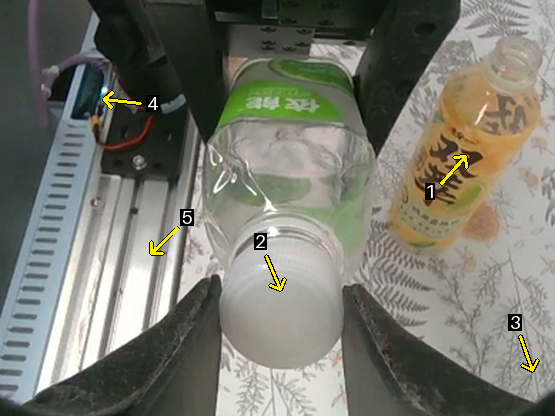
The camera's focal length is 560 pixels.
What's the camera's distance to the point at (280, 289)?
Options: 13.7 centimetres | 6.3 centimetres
13.7 centimetres
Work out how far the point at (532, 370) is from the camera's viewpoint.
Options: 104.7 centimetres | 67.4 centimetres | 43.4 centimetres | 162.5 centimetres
43.4 centimetres
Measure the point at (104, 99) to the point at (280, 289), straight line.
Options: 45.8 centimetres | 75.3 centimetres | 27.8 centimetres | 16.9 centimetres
45.8 centimetres
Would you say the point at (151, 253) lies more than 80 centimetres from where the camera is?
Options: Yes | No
No
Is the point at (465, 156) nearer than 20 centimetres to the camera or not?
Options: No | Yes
No
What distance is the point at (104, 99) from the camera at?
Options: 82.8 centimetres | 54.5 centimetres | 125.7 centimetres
54.5 centimetres
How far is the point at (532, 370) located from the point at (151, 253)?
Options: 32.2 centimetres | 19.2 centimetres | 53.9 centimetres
32.2 centimetres
